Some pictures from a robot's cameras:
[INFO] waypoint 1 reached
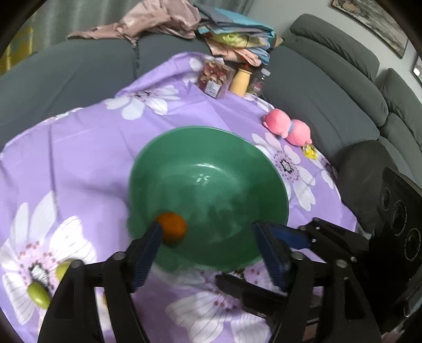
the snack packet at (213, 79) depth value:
0.456 meters
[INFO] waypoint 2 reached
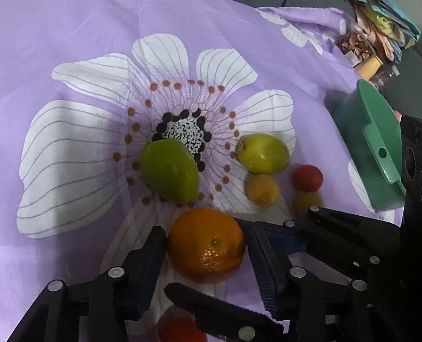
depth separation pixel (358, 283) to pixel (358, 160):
0.147 meters
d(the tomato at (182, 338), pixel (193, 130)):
0.141 meters
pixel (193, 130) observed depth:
0.161 meters
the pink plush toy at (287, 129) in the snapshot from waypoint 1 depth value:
0.465 meters
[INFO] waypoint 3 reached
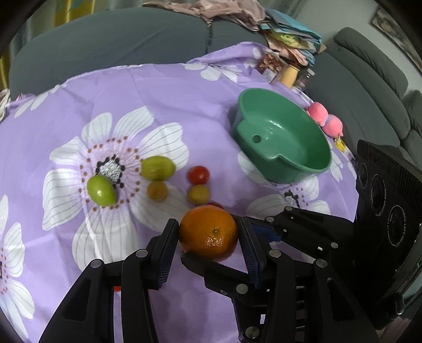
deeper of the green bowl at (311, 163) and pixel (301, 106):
pixel (301, 106)
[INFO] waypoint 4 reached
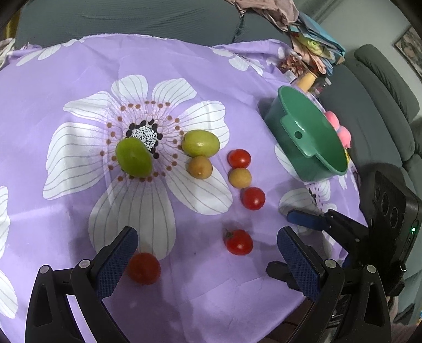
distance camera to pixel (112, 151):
0.159 meters
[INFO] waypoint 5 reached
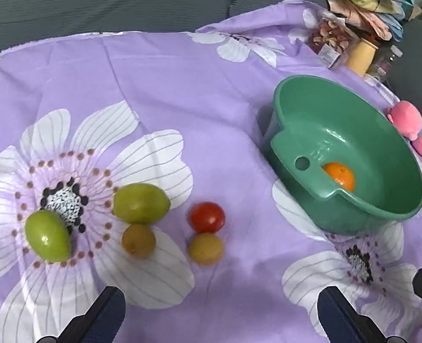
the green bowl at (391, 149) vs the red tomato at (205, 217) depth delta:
0.089 meters
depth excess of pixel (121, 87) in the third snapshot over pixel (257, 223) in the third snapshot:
0.157 meters
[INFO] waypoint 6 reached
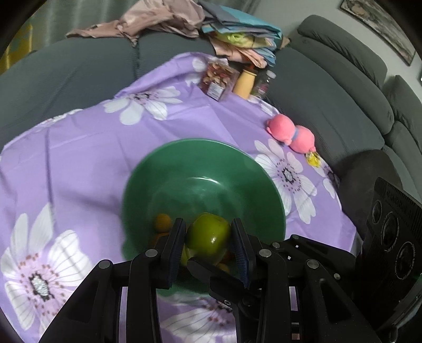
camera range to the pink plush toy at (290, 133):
0.445 meters
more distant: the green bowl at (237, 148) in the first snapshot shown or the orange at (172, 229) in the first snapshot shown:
the green bowl
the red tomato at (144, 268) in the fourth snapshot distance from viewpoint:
0.111 meters
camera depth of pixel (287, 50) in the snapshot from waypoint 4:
0.507 meters
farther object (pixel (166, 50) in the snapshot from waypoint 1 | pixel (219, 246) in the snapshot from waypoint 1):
pixel (166, 50) in the snapshot from waypoint 1
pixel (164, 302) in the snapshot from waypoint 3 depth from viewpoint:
0.136 meters
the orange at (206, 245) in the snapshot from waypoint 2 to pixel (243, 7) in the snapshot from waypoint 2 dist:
0.462 meters
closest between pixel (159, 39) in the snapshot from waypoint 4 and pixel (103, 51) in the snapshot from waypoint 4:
pixel (103, 51) in the snapshot from waypoint 4
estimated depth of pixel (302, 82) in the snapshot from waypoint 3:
0.585 meters
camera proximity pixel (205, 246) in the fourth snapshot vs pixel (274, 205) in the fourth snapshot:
pixel (205, 246) in the fourth snapshot
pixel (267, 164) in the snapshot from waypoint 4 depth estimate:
0.236 meters
